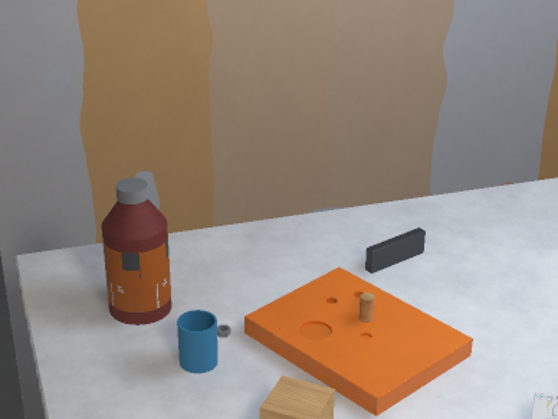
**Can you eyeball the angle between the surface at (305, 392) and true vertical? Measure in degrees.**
Around 90°.

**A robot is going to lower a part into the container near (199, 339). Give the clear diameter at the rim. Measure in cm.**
Around 3.3 cm.

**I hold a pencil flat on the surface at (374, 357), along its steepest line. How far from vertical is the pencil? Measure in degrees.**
Around 90°.

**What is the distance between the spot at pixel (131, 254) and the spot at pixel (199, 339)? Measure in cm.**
Around 11.2 cm.

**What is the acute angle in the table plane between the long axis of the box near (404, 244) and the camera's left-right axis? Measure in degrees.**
Around 36°.

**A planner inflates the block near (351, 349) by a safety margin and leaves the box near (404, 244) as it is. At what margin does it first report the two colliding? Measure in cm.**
Around 3.7 cm.

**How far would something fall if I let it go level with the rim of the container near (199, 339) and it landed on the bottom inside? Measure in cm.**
Around 4.4 cm.

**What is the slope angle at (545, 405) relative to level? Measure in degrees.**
Around 0°.

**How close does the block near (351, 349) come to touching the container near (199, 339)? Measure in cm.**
Around 4.5 cm.

